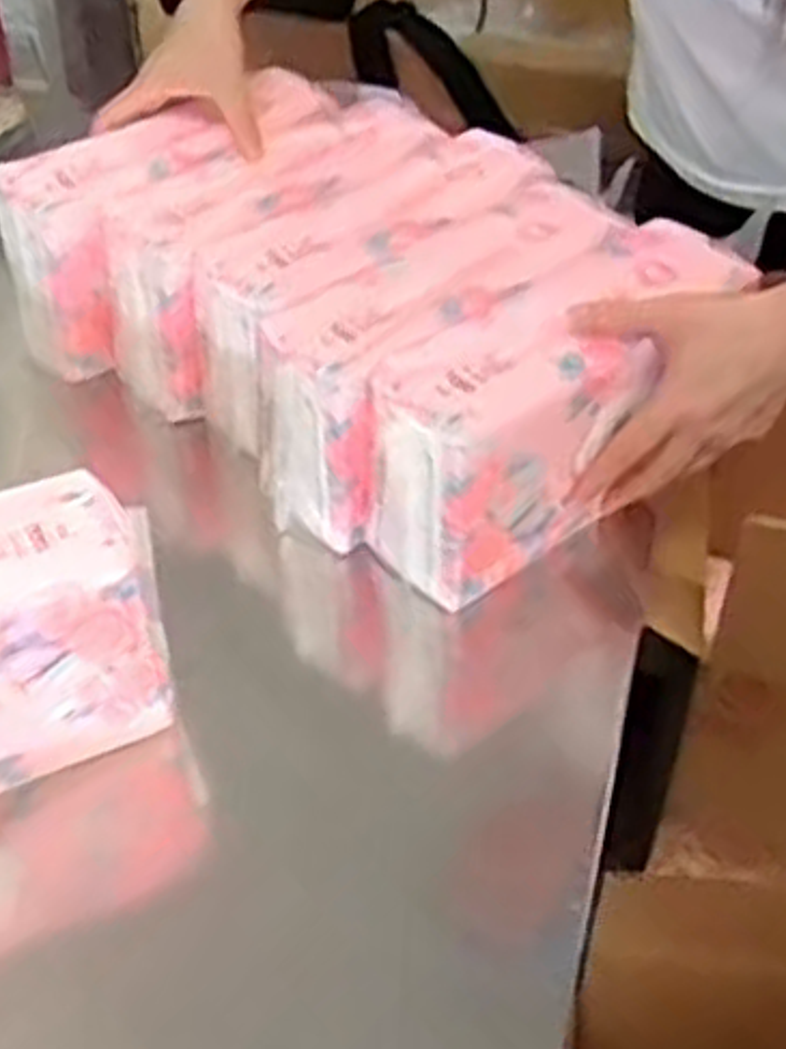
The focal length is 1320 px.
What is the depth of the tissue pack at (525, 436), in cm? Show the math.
Edge pixels: (361, 532), (754, 270)
Actual size: about 28.6 cm
Size in pixels = sqrt((754 - 361)^2 + (532 - 270)^2) = 472 px
Distance = focal length * actual size / size in pixels = 1320 * 28.6 / 472 = 80.0 cm
